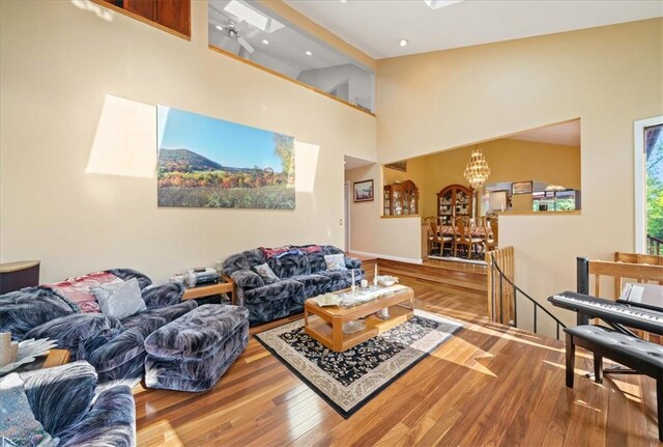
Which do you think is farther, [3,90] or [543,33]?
[543,33]

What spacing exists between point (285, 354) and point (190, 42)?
428 centimetres

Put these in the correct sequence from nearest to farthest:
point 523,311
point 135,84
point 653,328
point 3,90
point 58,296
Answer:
point 653,328 < point 58,296 < point 3,90 < point 135,84 < point 523,311

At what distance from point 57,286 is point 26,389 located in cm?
164

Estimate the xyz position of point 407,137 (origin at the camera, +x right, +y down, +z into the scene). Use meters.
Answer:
(1.69, -1.91, 5.63)

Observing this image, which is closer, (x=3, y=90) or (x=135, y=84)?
(x=3, y=90)

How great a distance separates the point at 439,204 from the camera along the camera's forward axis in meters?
8.48

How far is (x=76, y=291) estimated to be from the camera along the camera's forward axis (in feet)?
7.48

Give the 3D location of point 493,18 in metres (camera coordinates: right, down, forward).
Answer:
(2.25, -2.85, 3.52)

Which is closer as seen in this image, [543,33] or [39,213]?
[39,213]

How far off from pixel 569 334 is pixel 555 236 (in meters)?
2.47

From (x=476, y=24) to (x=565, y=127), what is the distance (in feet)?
7.30

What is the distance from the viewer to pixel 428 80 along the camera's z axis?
524 cm

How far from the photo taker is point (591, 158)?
346 cm

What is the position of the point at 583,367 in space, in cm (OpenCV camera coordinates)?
(218, 125, 219)

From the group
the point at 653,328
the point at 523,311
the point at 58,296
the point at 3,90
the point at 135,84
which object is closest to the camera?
the point at 653,328

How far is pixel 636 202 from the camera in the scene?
10.3 ft

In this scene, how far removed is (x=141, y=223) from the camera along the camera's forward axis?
3.22 m

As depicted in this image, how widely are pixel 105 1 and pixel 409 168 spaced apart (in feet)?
24.0

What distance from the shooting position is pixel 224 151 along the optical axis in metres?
3.84

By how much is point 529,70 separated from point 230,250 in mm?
5467

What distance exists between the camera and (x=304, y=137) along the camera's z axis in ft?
15.9

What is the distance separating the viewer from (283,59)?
20.6 feet
